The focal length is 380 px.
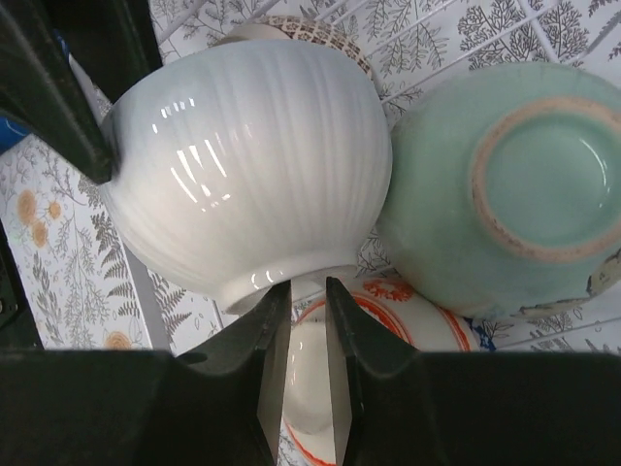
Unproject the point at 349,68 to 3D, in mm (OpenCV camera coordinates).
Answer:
(13, -57, 129)

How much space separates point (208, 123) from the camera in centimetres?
10.4

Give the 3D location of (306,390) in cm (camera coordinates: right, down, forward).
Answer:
(-0.2, 6.8, 16.8)

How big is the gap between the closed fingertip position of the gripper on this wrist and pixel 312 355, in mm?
39

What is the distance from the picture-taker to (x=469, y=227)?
0.13m

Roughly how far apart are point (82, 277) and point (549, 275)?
1.343 ft

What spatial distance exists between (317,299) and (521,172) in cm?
11.7

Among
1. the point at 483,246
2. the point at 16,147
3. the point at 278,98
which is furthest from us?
the point at 16,147

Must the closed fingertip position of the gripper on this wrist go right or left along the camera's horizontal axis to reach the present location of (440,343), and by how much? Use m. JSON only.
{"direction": "right", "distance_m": 0.059}

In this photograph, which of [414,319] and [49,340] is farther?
[49,340]

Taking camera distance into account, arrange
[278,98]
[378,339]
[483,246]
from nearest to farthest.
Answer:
[378,339]
[278,98]
[483,246]

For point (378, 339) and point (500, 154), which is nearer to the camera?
point (378, 339)

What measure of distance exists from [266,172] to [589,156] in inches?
3.99

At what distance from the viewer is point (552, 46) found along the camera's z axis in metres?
0.20

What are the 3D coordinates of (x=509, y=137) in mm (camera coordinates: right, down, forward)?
(65, -33, 124)

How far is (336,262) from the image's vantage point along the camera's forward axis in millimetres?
130

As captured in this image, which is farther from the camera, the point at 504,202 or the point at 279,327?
the point at 504,202

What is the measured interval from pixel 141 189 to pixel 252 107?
40mm

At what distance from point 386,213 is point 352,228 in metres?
0.05

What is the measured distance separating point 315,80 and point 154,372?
102 mm

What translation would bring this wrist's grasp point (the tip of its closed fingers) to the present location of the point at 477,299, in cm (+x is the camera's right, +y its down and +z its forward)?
(6.8, 0.6, 0.1)

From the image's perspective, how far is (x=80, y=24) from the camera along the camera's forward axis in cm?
12.3

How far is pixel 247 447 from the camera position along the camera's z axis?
63 millimetres

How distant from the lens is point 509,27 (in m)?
0.21

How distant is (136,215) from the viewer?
0.377 feet

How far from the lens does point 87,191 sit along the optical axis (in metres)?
0.38

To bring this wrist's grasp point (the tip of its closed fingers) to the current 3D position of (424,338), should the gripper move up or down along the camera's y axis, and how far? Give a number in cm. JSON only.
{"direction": "down", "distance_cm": 2.5}
